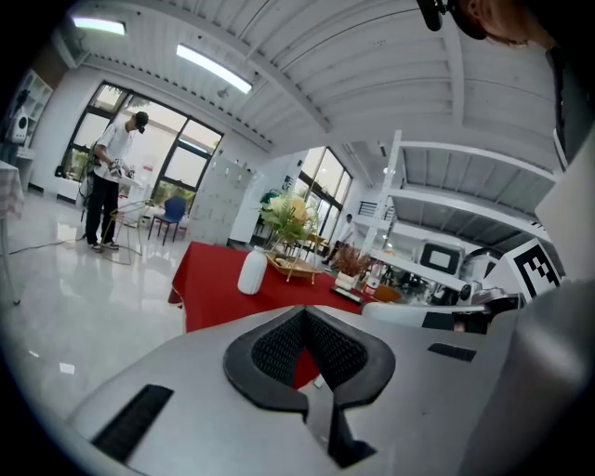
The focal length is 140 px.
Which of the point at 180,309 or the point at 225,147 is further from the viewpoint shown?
the point at 225,147

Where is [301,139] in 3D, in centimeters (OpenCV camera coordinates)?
(2.3, -208.0, 264.8)

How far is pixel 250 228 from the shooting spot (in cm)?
317.1

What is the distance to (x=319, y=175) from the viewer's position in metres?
5.31

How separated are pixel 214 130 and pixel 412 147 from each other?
12.678ft

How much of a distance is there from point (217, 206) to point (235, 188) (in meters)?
0.55

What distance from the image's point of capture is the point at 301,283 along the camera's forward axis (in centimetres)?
57.7

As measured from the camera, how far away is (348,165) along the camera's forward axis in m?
6.16

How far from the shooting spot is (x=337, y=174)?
19.945ft

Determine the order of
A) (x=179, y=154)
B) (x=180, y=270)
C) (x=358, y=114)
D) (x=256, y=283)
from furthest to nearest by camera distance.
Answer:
(x=179, y=154) → (x=358, y=114) → (x=180, y=270) → (x=256, y=283)

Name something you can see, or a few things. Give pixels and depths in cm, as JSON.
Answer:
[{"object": "vase", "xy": [253, 270], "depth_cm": 33.7}]

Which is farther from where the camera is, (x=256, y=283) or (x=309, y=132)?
(x=309, y=132)

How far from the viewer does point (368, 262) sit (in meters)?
0.70

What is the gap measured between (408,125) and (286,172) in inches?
128.56

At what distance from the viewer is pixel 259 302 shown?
12.89 inches

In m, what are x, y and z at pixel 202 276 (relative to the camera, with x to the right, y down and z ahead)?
(-0.268, 0.108, 0.330)

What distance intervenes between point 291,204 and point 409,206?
1.00 meters

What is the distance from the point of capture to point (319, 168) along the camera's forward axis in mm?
5174
